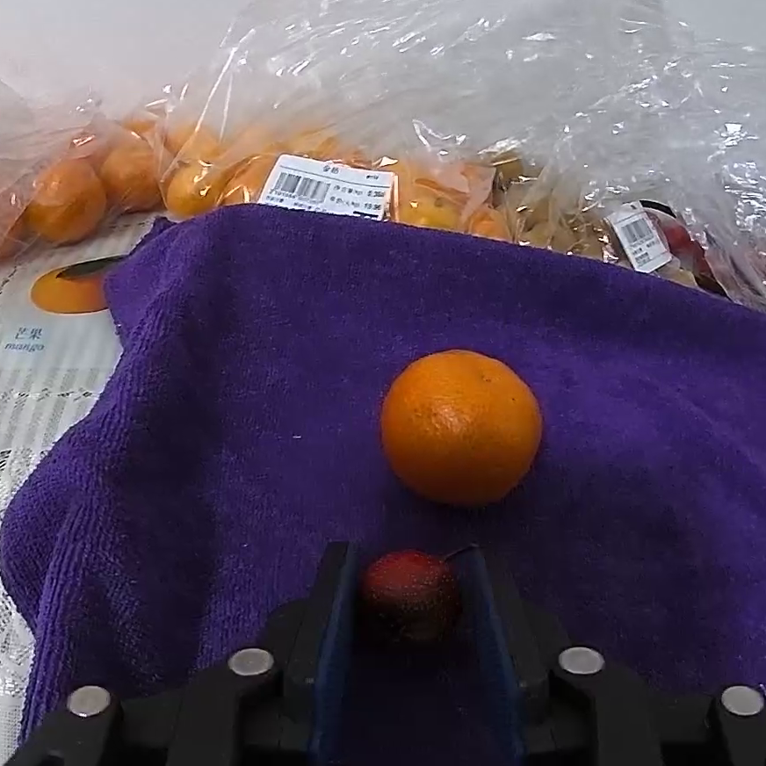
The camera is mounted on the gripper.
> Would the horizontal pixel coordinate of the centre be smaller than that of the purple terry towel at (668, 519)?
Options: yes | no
yes
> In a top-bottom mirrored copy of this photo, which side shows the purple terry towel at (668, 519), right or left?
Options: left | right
right
